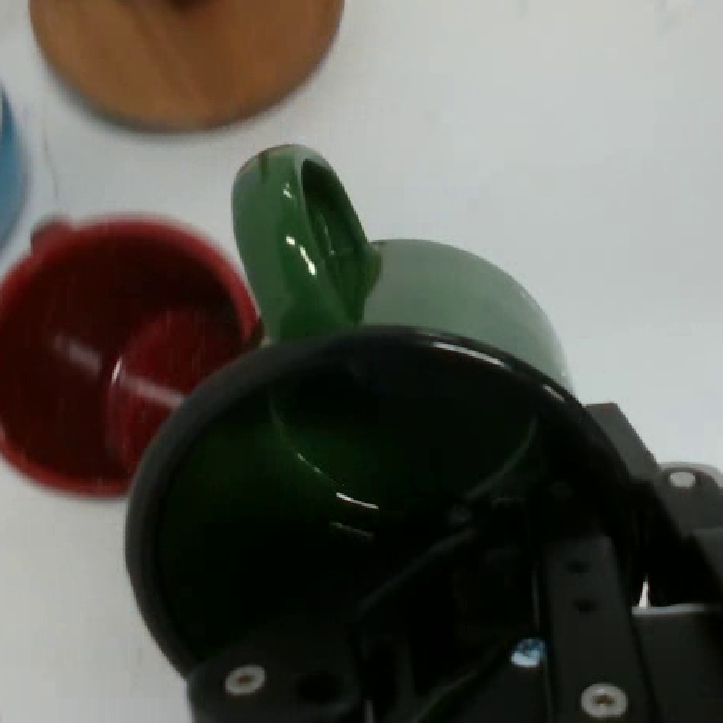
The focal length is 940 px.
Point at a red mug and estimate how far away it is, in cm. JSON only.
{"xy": [122, 309], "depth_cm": 37.1}
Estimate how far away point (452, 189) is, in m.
0.417
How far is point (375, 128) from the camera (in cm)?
42.9
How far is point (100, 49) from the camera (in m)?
0.437
